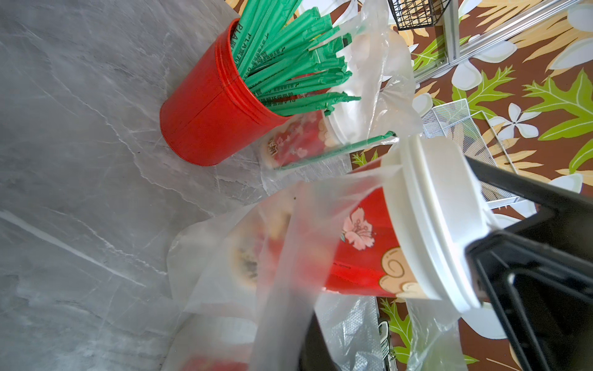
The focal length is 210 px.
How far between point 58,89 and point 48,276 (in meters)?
0.16

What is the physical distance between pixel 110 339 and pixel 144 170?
0.16 m

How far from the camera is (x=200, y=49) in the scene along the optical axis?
1.169 feet

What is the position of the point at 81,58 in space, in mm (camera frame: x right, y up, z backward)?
(-231, 126, -223)

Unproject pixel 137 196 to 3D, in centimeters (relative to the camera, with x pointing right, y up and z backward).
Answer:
(-17.6, -1.3, -23.2)

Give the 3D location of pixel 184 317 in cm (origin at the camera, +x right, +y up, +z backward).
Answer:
(-12.7, -14.4, -23.8)

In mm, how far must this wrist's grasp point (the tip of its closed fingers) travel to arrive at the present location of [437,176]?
80

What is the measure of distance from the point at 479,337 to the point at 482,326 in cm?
2.8

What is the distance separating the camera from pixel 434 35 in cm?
60.7

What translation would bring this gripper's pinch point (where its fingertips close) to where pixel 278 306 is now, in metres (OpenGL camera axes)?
(-0.006, 0.007, 0.016)

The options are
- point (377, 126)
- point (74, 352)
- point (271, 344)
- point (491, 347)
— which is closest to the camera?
point (271, 344)

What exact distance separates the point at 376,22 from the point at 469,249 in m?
0.27

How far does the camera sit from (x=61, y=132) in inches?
7.78

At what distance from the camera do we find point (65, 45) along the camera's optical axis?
0.22 meters

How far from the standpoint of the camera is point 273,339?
0.07 metres

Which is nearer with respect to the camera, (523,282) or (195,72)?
(523,282)

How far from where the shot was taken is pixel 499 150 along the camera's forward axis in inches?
22.54

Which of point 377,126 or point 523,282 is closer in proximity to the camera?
point 523,282

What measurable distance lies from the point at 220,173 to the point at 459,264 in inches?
12.07

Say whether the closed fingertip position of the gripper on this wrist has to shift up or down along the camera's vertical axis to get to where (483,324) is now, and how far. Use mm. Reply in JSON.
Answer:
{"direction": "down", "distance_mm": 291}

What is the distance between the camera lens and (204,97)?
21.3 centimetres

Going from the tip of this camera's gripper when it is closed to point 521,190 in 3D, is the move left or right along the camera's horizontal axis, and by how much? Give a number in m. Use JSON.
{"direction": "right", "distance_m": 0.134}

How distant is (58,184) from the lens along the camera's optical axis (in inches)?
7.40

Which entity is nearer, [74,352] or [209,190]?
[74,352]

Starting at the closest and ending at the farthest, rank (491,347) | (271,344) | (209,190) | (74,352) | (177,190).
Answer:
1. (271,344)
2. (74,352)
3. (177,190)
4. (209,190)
5. (491,347)

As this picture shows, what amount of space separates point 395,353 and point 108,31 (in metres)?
0.95

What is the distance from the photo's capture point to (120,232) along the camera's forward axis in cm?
21.3
